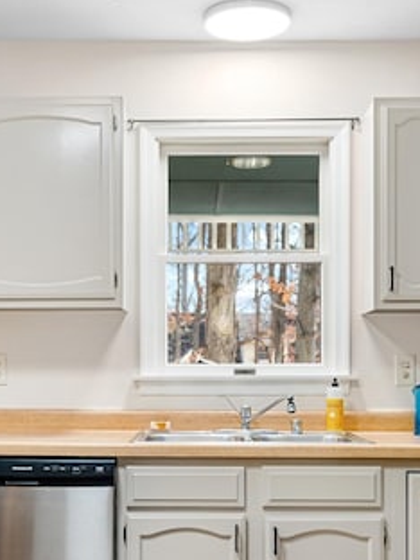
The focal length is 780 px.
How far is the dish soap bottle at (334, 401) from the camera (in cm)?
294.7
